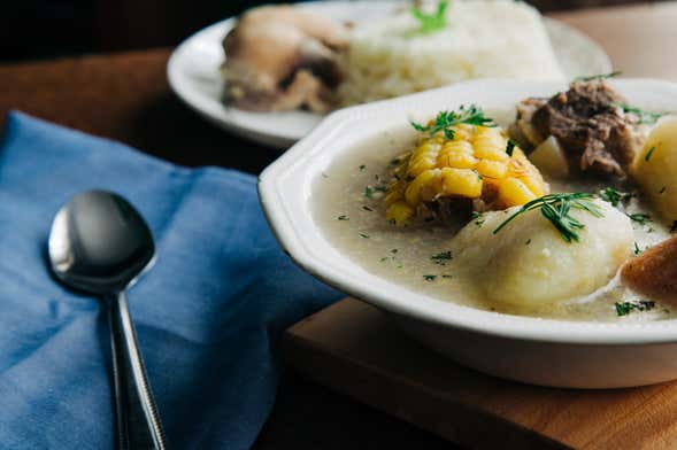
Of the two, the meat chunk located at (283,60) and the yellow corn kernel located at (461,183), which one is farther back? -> Probably the meat chunk.
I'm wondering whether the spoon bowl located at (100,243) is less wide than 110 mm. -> yes
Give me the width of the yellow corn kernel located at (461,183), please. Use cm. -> About 0.9 cm across.
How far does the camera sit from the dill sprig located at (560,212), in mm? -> 451 mm.
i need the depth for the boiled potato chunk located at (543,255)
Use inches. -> Around 17.6 in.
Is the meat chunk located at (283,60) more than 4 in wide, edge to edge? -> no
